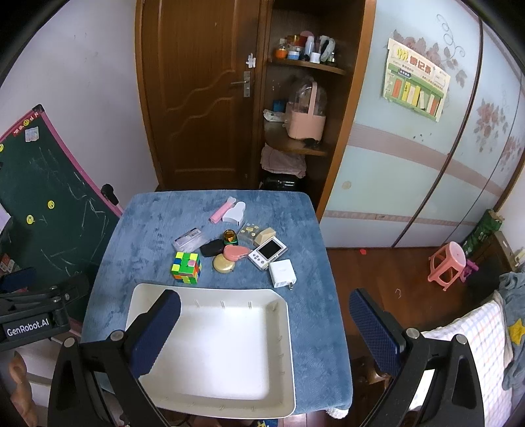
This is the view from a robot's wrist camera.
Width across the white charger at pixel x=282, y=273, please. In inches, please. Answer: 2.2 inches, roughly.
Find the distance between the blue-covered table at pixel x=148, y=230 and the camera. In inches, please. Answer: Roughly 21.0 inches from the viewpoint.
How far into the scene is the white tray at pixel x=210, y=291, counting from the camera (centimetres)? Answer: 35.5 centimetres or so.
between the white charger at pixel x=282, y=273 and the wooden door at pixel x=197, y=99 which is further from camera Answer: The more distant is the wooden door.
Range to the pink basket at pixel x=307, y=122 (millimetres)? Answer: 831 millimetres, roughly.
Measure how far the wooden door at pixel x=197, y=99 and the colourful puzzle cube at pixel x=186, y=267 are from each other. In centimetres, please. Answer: 121.2 centimetres
